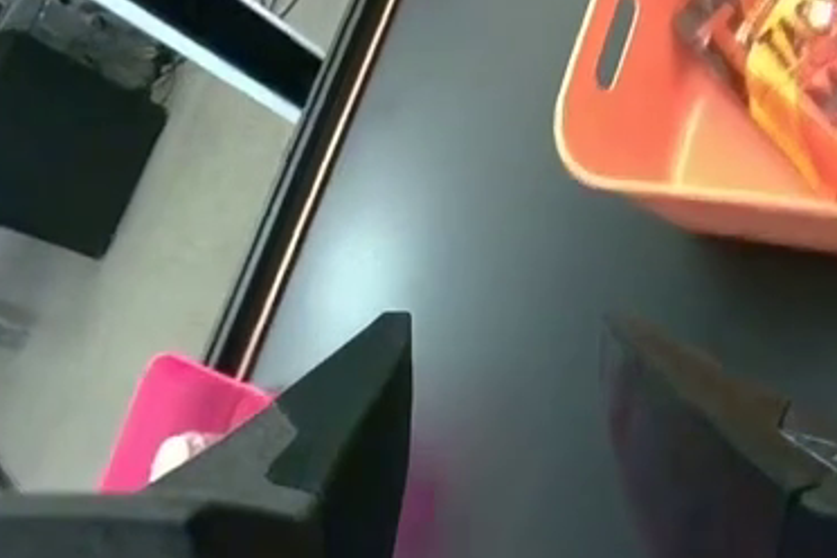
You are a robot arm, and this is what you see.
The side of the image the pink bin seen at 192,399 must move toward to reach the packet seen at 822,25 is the right.
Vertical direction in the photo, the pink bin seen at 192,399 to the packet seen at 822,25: up.
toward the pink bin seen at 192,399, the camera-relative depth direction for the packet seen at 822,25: farther
